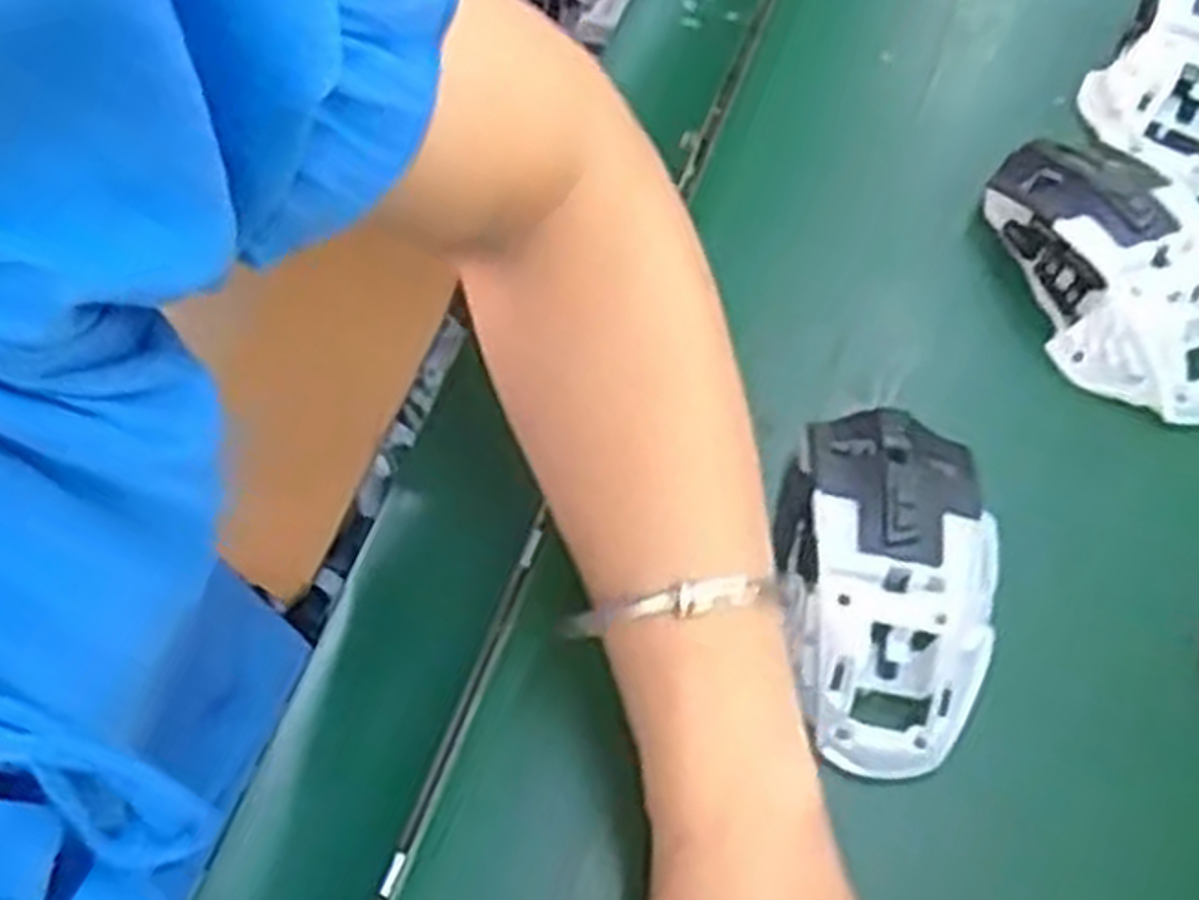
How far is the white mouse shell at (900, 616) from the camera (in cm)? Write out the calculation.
Edges: (886, 408), (886, 781)
Physical size ≈ 11.6 cm
Size in the image = 781 − 408 = 373 px
Focal length ≈ 1270 px
Depth = focal length × physical size / size in the image = 1270 × 11.6 / 373 = 39.5 cm
